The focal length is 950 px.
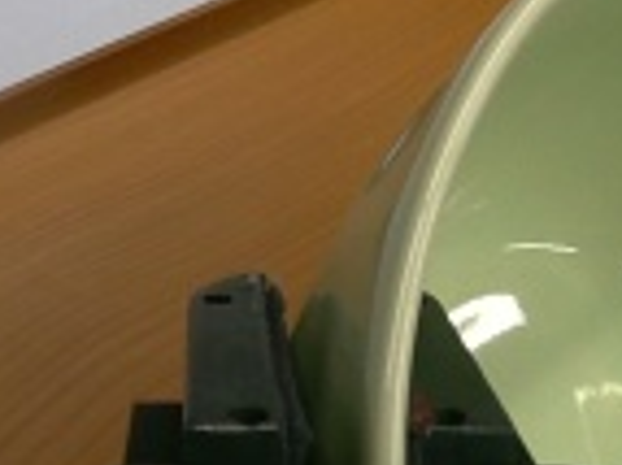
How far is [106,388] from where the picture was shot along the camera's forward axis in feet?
0.705

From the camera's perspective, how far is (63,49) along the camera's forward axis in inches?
10.02

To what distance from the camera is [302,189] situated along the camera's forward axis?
260mm

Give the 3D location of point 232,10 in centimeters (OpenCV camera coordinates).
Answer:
(-2.3, -6.2, 27.0)

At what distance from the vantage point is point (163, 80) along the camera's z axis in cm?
25.9

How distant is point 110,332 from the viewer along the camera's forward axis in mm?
221

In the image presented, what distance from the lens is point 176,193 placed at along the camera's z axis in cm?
24.5

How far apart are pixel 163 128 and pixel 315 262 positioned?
5.4 centimetres

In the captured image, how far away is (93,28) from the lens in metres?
0.261

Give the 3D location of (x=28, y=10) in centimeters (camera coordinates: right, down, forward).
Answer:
(-7.7, -6.0, 25.6)

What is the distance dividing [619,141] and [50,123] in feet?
0.516

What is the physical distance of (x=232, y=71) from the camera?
0.269 metres

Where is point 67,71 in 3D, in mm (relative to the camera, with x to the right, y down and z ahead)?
(-62, -41, 239)

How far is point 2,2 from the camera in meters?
0.254
